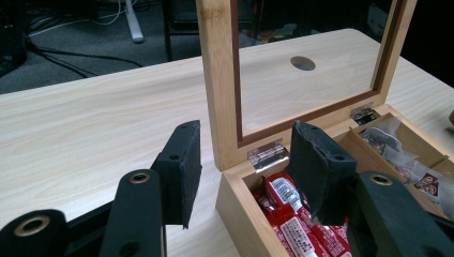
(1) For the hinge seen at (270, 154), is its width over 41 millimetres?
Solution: No
